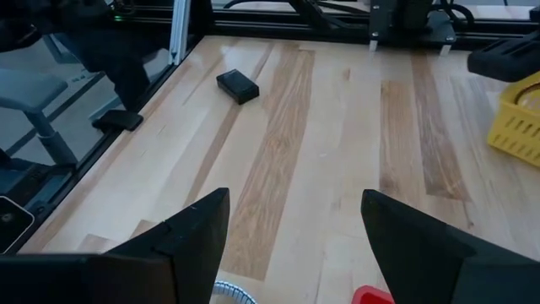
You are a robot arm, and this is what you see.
Still short of the yellow basket at (519, 122) after the jaws advance 400 millimetres straight ahead? Answer yes or no.

no

How far is the flat black rectangle at (238, 86) beyond where the jaws currently end, along the gripper axis?

Approx. 289 millimetres.

How far laterally do the gripper fingers have to travel to be aligned with the flat black rectangle at (238, 86)?

For the flat black rectangle at (238, 86): 56 millimetres left.

